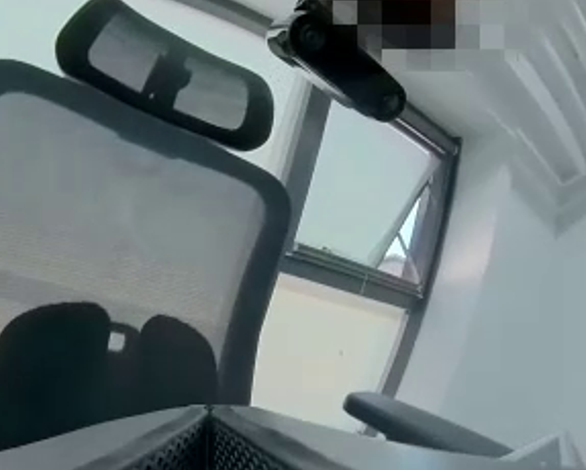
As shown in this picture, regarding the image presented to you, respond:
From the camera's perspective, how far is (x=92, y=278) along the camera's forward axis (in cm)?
31.0

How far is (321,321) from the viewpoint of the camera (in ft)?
4.369

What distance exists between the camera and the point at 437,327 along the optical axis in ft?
4.826

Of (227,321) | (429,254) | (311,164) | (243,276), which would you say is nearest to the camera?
(227,321)

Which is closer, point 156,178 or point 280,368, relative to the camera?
point 156,178

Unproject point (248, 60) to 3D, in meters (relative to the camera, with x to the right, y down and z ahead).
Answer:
(-0.150, -0.704, 1.149)

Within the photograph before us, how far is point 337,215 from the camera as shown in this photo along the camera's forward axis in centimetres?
146.7

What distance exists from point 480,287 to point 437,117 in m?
0.845

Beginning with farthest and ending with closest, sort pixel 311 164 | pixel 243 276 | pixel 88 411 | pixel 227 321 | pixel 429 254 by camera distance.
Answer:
1. pixel 429 254
2. pixel 311 164
3. pixel 243 276
4. pixel 227 321
5. pixel 88 411

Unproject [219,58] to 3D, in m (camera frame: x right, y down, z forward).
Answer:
(-0.122, -0.333, 0.523)

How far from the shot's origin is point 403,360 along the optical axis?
1542 millimetres

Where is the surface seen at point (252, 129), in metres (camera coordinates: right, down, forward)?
(-0.065, -0.184, 0.521)

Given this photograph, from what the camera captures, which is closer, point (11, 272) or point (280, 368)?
point (11, 272)

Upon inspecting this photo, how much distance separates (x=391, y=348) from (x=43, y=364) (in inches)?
63.06

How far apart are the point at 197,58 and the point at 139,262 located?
378mm

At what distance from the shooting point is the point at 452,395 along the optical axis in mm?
1282

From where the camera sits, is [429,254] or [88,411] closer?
[88,411]

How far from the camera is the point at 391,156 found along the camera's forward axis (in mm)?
1579

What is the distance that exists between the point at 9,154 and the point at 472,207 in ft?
5.754

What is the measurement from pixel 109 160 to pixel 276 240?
31.2 cm

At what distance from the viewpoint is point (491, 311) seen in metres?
1.287

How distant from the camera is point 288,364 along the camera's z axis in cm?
125.6

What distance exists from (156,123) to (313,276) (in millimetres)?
925
